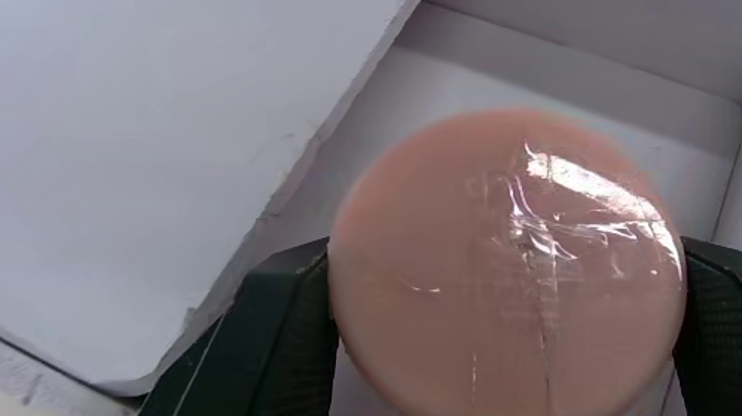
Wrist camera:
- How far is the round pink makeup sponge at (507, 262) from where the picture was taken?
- Approx. 8.1 cm.
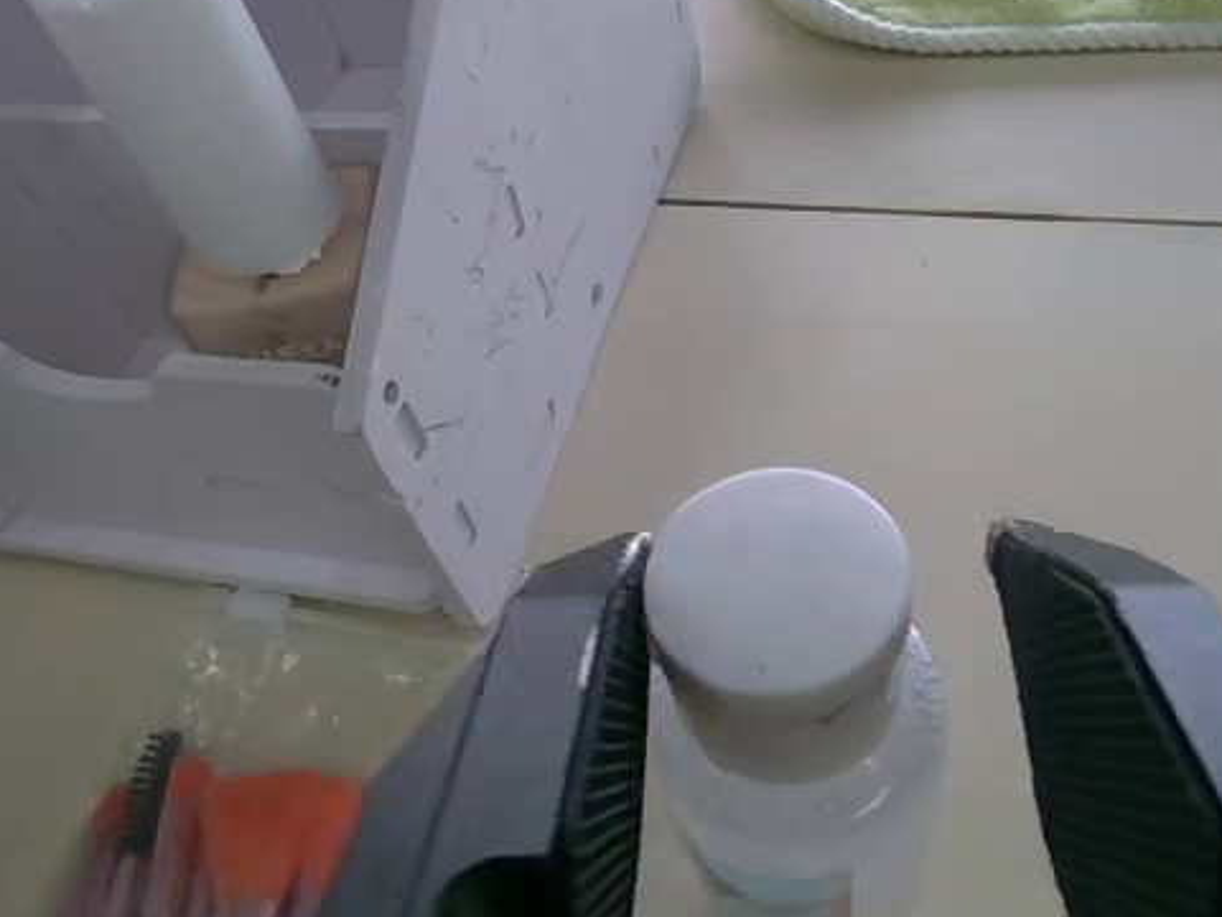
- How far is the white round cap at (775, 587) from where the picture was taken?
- Approx. 8.5 cm.
